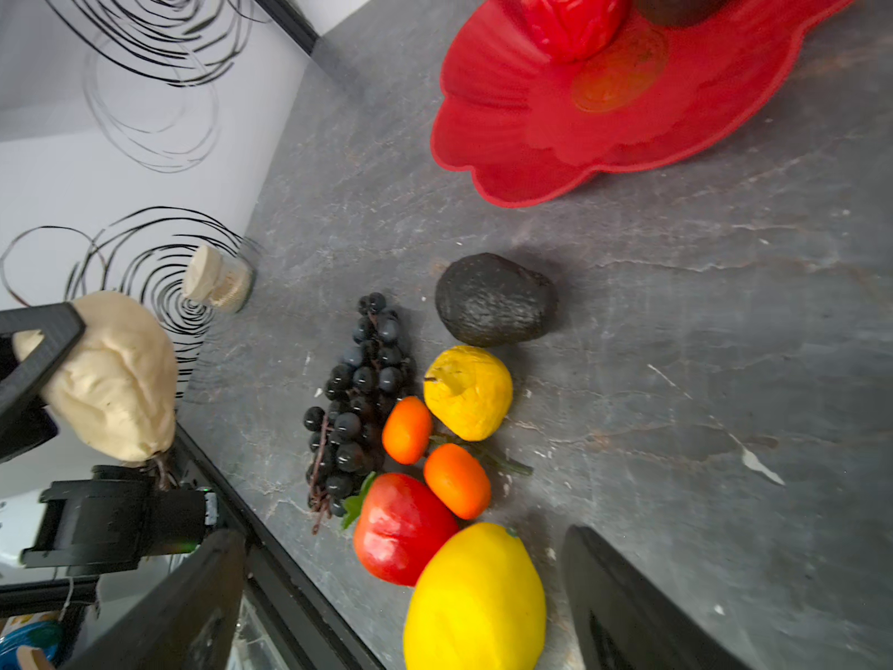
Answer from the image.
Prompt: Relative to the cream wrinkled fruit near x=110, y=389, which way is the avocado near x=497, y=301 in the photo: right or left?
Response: right

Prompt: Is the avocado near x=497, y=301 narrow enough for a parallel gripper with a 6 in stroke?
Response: Yes

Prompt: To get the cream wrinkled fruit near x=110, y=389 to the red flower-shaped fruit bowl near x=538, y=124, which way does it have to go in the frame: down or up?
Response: up

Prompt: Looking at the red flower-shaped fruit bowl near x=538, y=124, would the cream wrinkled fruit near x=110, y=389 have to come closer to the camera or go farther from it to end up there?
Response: farther

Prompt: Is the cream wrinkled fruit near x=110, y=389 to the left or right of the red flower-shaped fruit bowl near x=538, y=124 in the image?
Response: left

